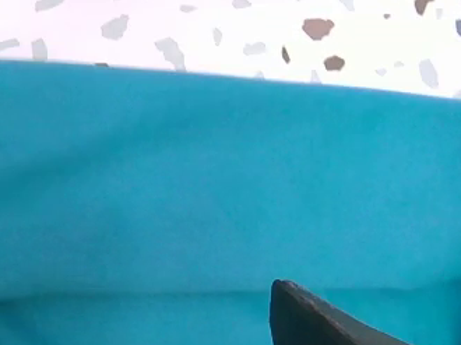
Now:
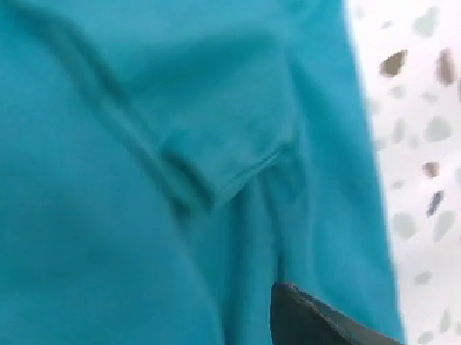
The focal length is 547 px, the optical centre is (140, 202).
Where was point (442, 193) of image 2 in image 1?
out of view
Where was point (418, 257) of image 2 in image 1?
out of view
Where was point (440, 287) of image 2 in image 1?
out of view
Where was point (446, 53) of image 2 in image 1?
out of view
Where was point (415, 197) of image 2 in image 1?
out of view
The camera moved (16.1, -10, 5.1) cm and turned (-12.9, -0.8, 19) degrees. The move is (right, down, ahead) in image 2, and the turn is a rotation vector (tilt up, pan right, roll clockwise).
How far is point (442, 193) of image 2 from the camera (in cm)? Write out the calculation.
Match in image 1: out of view, so can't triangulate
Depth ≈ 31.7 cm
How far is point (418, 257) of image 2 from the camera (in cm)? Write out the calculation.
Match in image 1: out of view, so can't triangulate
Depth ≈ 31.2 cm
